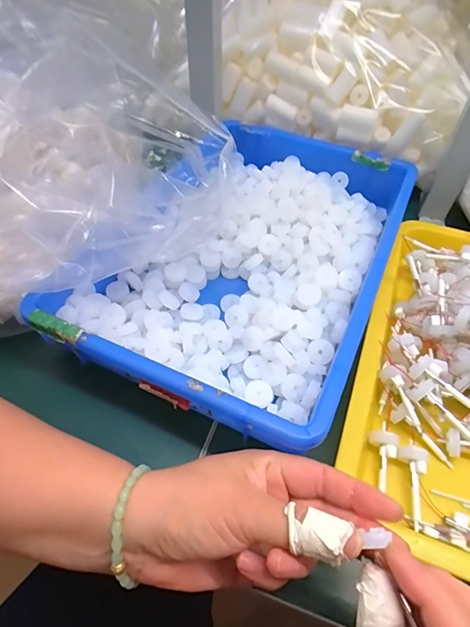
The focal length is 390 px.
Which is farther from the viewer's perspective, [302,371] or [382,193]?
[382,193]

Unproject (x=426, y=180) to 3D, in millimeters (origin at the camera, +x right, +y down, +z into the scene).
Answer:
(233, -162, 472)

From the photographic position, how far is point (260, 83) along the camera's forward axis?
1.563 feet

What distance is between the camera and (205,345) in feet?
1.09

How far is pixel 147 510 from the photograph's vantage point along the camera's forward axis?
206 mm

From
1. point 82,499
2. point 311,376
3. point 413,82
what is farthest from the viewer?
point 413,82

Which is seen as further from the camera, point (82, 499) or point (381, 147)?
point (381, 147)

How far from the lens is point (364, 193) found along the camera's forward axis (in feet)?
1.55

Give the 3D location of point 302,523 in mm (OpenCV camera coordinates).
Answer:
(33, 104, 192)

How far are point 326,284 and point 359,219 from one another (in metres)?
0.10

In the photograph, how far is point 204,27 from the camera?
0.41m

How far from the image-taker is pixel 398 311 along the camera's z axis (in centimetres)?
36.0

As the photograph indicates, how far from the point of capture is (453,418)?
0.937 ft

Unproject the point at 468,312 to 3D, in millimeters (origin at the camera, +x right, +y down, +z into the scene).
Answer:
(180, -1, 301)

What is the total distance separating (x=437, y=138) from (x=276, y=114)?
188 mm

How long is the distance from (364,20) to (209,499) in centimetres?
50.3

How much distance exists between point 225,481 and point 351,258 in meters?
0.24

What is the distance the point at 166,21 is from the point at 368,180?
393 millimetres

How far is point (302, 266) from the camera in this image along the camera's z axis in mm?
374

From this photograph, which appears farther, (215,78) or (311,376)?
(215,78)

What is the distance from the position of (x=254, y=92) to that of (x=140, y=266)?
276mm

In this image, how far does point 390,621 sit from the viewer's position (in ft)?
0.54

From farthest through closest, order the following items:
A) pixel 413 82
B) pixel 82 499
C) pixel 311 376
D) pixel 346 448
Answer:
pixel 413 82 > pixel 311 376 > pixel 346 448 > pixel 82 499
